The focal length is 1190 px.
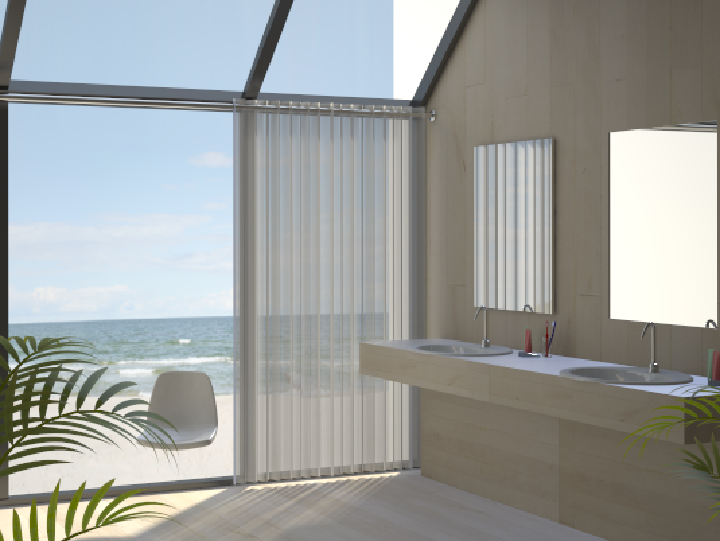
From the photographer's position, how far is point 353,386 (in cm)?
672

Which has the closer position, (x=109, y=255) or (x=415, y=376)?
(x=415, y=376)

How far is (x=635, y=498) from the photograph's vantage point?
212 inches

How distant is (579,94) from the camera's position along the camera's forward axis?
5851 mm

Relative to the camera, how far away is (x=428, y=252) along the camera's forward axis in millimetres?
7019

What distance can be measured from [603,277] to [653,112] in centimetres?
81

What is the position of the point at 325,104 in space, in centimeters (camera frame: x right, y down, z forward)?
(-20, -92, 662)

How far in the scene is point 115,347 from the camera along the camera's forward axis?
1635cm

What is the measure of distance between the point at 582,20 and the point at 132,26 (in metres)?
11.5

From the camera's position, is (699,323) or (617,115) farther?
(617,115)

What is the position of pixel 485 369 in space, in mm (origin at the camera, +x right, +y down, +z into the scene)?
(573, 457, 5644)

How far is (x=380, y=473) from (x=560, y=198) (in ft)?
6.53

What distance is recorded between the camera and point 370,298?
6.78 meters

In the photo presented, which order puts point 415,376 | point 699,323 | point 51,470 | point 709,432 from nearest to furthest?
point 709,432 → point 699,323 → point 415,376 → point 51,470

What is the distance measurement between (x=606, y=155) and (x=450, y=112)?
1325mm

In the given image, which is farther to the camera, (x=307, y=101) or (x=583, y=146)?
(x=307, y=101)

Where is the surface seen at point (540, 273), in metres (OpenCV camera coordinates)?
(0.89, 0.01, 6.10)

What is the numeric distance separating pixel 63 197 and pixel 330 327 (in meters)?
10.3

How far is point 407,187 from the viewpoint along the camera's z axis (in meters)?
6.88

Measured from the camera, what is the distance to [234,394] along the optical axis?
637cm

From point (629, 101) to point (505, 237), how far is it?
1088mm

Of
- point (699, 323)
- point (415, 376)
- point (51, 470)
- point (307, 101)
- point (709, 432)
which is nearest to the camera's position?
point (709, 432)

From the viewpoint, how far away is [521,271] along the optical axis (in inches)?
245
